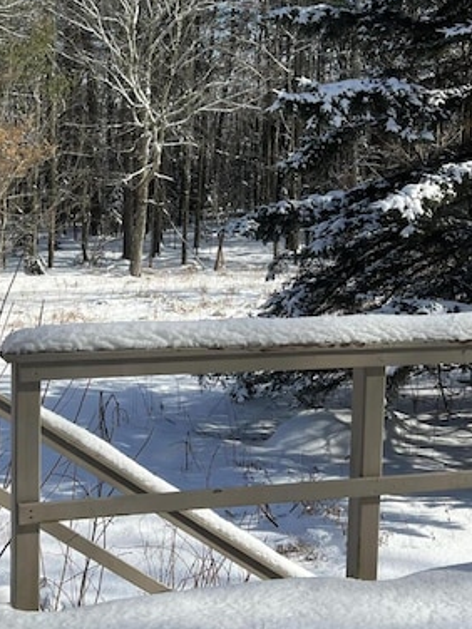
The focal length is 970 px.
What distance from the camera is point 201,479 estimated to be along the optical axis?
7.80 m

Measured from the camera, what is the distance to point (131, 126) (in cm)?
2470

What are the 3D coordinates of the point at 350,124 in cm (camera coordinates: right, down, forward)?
(89, -150, 773)

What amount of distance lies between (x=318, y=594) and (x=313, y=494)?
334 mm

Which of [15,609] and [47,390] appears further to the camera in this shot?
[47,390]

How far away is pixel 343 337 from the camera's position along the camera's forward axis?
2.85m

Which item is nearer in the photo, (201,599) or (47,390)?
(201,599)

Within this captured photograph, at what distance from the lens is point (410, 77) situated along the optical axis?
28.4ft

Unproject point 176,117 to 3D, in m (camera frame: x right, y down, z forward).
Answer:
(-1.71, -5.64, 27.61)

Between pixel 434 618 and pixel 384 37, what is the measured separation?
653 cm

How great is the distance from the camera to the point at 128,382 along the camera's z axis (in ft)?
36.7

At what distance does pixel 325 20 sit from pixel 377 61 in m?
1.40

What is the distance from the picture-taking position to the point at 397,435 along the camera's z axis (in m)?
9.45

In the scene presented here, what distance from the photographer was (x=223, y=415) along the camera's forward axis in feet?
33.6

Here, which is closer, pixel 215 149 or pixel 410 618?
pixel 410 618

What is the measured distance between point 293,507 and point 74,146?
25412mm

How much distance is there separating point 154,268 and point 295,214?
781 inches

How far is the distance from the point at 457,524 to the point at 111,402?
12.8 ft

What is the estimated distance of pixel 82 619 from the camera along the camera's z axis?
2.51 metres

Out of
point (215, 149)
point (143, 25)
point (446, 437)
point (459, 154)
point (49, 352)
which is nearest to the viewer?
point (49, 352)

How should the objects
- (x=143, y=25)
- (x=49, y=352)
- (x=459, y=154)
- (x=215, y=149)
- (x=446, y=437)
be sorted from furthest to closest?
(x=215, y=149) → (x=143, y=25) → (x=446, y=437) → (x=459, y=154) → (x=49, y=352)

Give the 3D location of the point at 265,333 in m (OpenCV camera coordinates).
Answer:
(0.08, 0.05, 2.80)

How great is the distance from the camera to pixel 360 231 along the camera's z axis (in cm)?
781
